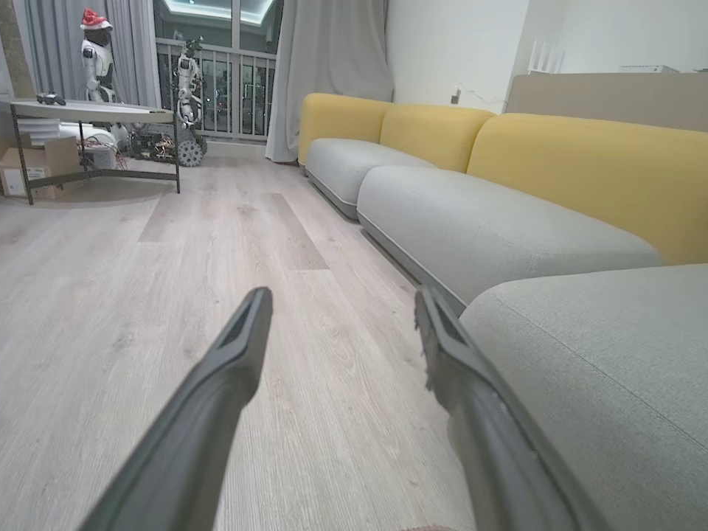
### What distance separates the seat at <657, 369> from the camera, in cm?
44.1 cm

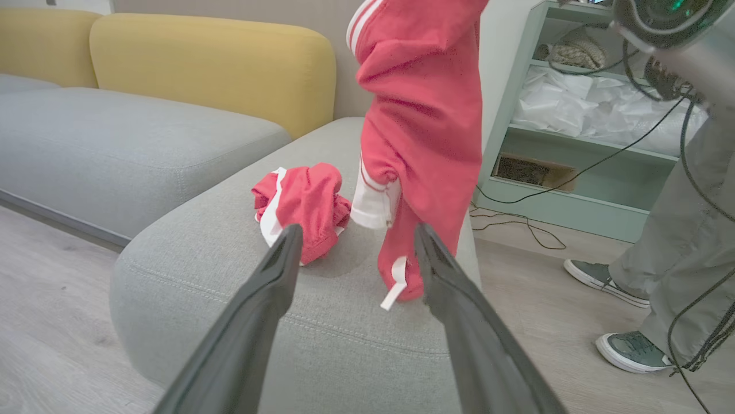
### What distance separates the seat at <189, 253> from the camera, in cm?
39.9 cm

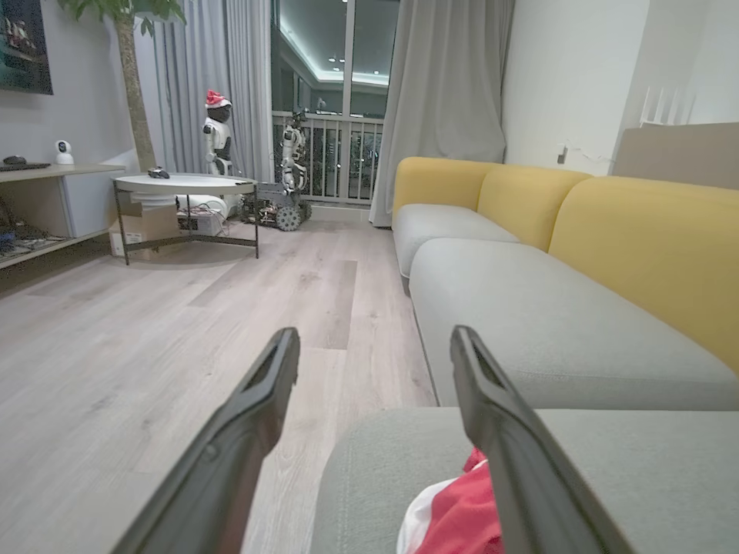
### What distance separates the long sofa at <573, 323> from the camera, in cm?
88.3 cm

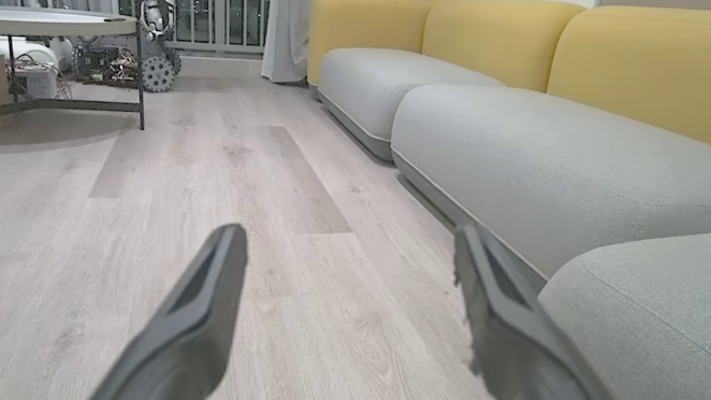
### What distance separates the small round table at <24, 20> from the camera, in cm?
181.7 cm

